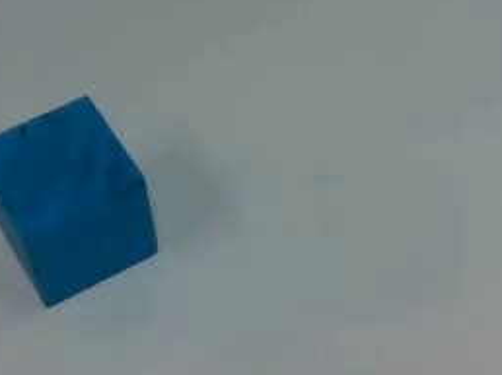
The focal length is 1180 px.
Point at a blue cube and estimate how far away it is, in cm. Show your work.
Pixel: (69, 191)
Edge pixels: (31, 121), (109, 275)
Size in pixels = sqrt((109 - 31)**2 + (275 - 121)**2) = 173 px
Physical size ~ 6.6 cm
Distance = focal length * physical size / size in pixels = 1180 * 6.6 / 173 = 45.0 cm
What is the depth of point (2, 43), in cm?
54.3
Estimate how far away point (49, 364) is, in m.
0.437
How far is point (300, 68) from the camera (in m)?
0.527
